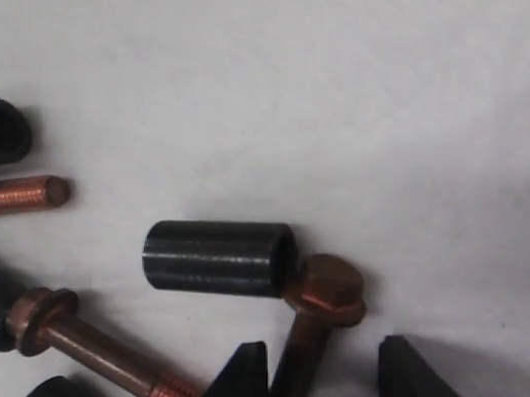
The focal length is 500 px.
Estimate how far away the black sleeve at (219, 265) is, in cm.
12.1
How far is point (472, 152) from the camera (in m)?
0.113
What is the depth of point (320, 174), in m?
0.123
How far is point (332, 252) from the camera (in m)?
0.125
